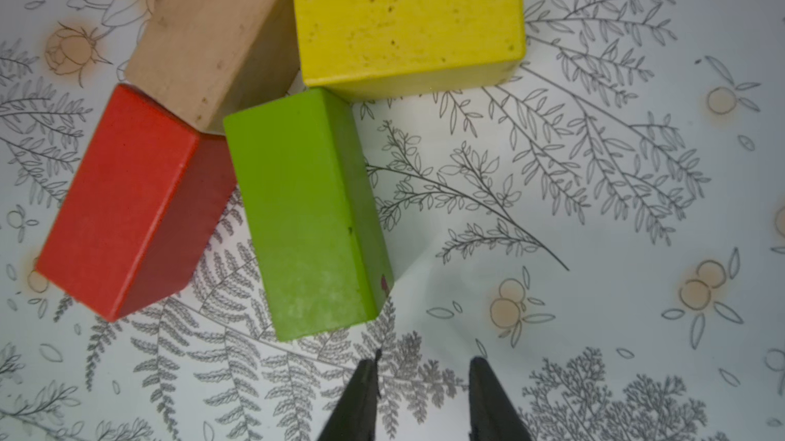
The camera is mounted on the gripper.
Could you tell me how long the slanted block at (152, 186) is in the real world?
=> 0.059 m
